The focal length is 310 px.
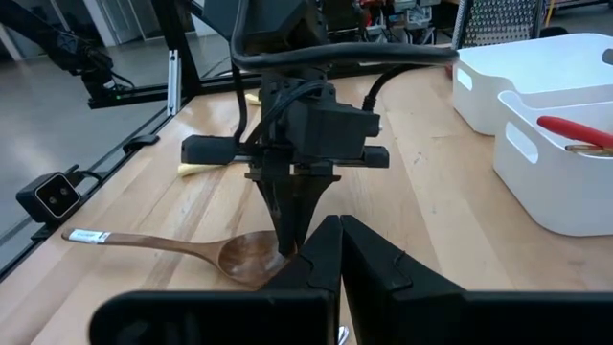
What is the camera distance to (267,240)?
0.995 ft

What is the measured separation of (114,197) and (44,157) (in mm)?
2817

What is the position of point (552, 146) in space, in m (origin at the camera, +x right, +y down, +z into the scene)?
(0.184, -0.022, 0.230)

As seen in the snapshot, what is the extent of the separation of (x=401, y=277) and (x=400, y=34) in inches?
94.84

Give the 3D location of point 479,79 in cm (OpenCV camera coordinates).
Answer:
(21.1, -11.8, 37.6)

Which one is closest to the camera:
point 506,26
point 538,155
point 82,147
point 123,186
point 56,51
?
point 538,155

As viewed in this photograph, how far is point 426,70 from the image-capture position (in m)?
0.653

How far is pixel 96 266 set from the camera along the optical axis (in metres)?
0.307

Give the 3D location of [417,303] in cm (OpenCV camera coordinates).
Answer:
(1.6, 1.9, 4.5)

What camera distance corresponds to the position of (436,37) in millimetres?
2110

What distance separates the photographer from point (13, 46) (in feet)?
15.060

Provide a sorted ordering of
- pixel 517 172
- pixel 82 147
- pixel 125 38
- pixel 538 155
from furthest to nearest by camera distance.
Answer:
pixel 125 38
pixel 82 147
pixel 517 172
pixel 538 155

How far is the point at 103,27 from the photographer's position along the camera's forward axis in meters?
4.490

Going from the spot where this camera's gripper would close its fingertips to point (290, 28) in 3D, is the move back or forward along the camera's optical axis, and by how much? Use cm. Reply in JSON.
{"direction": "forward", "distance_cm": 7.8}

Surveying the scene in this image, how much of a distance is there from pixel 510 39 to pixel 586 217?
16.24 inches

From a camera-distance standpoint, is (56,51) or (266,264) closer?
(266,264)

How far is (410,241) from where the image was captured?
27.7 cm

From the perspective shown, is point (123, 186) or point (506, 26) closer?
point (123, 186)

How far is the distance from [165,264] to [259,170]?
0.470ft

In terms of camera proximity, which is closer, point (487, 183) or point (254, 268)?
point (254, 268)

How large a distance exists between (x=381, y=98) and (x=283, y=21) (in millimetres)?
412

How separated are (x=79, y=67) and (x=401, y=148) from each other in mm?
748

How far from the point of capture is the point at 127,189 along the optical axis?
0.426 metres

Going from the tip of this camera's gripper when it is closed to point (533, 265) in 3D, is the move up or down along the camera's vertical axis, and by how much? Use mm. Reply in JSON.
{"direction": "down", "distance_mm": 53}

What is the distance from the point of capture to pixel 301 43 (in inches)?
7.87

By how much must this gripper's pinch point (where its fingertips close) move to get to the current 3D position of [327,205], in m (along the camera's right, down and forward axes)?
(0.011, 0.015, 0.227)

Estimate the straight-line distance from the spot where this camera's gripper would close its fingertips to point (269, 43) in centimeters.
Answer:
13.5
